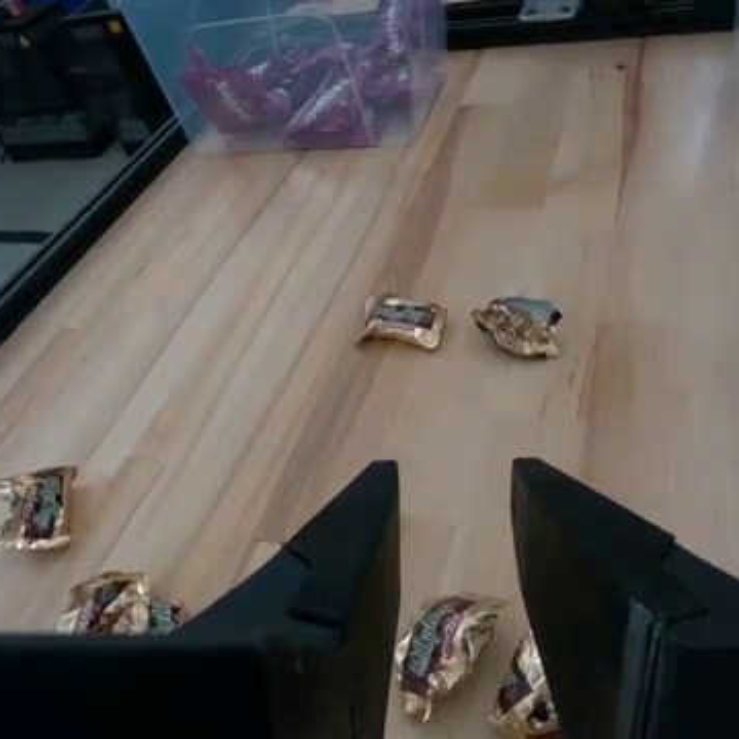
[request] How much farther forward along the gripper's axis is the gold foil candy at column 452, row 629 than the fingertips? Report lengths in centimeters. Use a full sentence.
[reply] Along the tool axis, the gold foil candy at column 452, row 629 sits beyond the tool tip by 9.7 cm.
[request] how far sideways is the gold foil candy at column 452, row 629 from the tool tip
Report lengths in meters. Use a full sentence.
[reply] Relative to the jaws, the side-to-side position of the gold foil candy at column 452, row 629 is 0.013 m to the right.
